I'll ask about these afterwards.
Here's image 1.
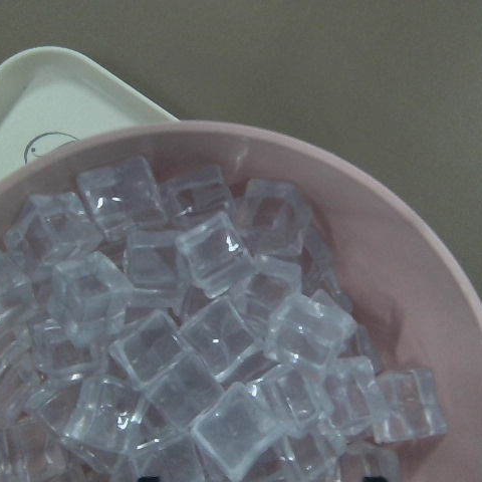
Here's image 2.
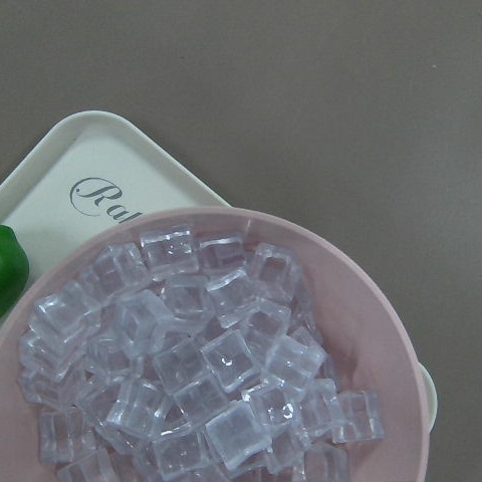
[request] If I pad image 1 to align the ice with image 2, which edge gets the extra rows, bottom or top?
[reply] top
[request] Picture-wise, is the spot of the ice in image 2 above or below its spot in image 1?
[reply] below
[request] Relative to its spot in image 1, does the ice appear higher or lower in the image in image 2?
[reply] lower
